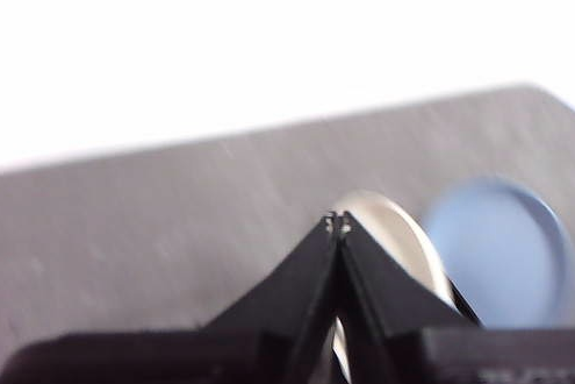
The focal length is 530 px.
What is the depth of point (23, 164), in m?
0.78
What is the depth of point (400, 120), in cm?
99.5
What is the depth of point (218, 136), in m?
0.90
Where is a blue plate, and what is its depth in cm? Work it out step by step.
Location: (505, 249)
Opposite edges: (456, 285), (564, 229)
Apparent size = sqrt((564 - 456)^2 + (285 - 229)^2) = 122 px
True size ≈ 14.3 cm
Distance = focal length * true size / apparent size = 530 * 14.3 / 122 = 62.1 cm
